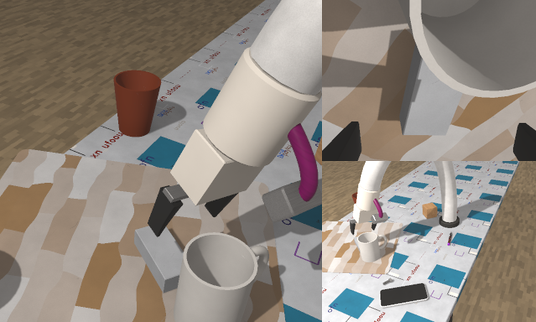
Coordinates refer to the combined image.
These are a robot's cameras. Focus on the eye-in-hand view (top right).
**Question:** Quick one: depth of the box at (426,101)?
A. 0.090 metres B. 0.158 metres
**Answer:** B

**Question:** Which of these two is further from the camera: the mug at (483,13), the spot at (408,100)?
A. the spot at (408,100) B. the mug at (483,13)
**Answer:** A

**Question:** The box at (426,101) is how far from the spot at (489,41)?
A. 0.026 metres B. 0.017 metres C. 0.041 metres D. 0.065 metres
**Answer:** D

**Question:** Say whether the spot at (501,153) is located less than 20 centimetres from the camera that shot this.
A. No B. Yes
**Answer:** A

